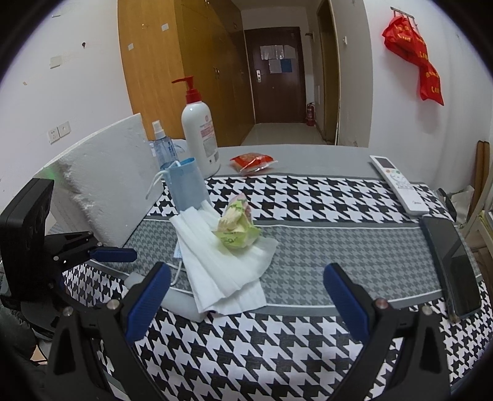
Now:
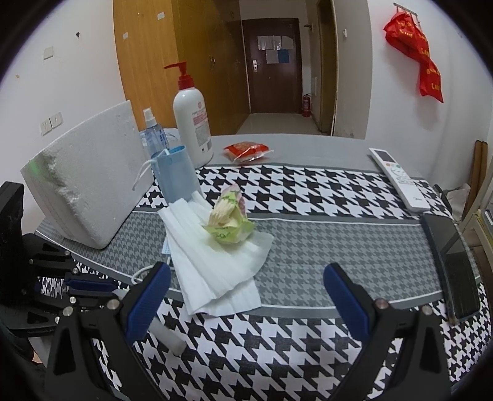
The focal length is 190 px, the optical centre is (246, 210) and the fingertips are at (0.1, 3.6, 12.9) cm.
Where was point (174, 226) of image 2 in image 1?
[185, 232]
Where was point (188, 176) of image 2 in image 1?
[197, 186]
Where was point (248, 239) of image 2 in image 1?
[254, 244]
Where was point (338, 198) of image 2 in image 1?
[339, 204]
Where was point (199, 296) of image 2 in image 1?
[209, 296]
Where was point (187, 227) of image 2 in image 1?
[198, 232]
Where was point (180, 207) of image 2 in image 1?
[190, 215]
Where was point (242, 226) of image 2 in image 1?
[248, 232]
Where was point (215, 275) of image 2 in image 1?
[224, 277]
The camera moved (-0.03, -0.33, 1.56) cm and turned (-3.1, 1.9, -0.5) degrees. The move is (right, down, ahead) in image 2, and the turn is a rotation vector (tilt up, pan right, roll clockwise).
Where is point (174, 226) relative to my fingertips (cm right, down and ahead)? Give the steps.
Same point in image 1: (185, 232)
Lens distortion: small
Without the rotation = (185, 232) rotated by (3.1, -1.9, 0.5) degrees = (178, 221)
Parallax in y = 221 - 226 = -5 px, too small to triangulate
Depth ≈ 17.7 cm
Right of the camera ≈ -7.2 cm
Down from the camera ≈ 1.6 cm
From the fingertips = (right, down, depth) - fingertips = (-7.2, 1.6, 17.7) - (0.1, 3.6, 12.9) = (-7.3, -2.0, 4.8) cm
Would closing now pinch that exact spot? no
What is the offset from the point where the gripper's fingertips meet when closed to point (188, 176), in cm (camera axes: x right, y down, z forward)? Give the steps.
Same point in image 1: (197, 186)
Lens distortion: small
Without the rotation = (197, 186) rotated by (3.1, -1.9, 0.5) degrees = (190, 175)
Parallax in x = 190 - 188 = 2 px, too small to triangulate
Depth ≈ 20.4 cm
Right of the camera ≈ -6.6 cm
Down from the camera ≈ -3.8 cm
From the fingertips = (right, down, depth) - fingertips = (-6.6, -3.8, 20.4) - (0.1, 3.6, 12.9) = (-6.7, -7.4, 7.5) cm
Would closing now pinch that exact spot? no
